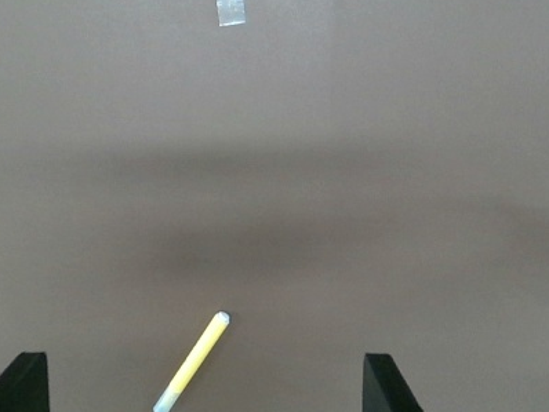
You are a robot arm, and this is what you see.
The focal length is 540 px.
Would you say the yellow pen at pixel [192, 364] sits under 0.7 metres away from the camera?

Yes.

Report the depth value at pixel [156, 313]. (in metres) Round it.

0.55 metres.

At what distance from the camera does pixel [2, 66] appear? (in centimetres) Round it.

47 centimetres.

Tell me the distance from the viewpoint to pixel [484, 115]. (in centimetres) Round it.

51 centimetres.

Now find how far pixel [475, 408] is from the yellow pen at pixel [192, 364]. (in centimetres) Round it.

30 centimetres.

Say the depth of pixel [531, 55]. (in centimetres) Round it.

49 centimetres.

